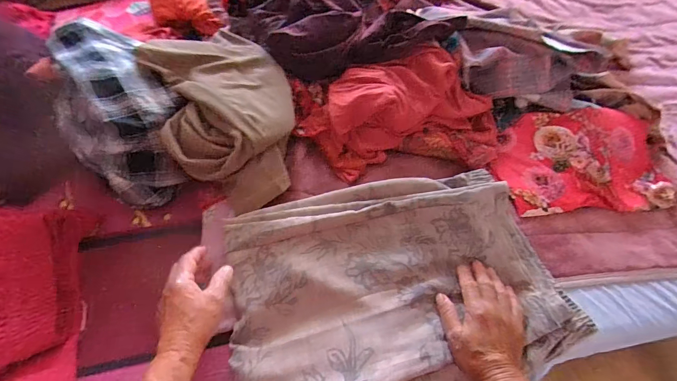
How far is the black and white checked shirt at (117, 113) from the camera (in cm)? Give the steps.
Endpoints: (54, 28), (177, 190)
True size: about 30.9 cm
Size in the image = sqrt((177 - 54)^2 + (190 - 28)^2) = 203 px
Focal length: about 370 px
Distance = focal length * true size / size in the image = 370 * 30.9 / 203 = 56.3 cm
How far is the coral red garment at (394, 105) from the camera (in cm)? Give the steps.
Endpoints: (293, 131), (491, 108)
True size: about 35.2 cm
Size in the image = sqrt((491 - 293)^2 + (131 - 108)^2) = 199 px
Distance = focal length * true size / size in the image = 370 * 35.2 / 199 = 65.4 cm
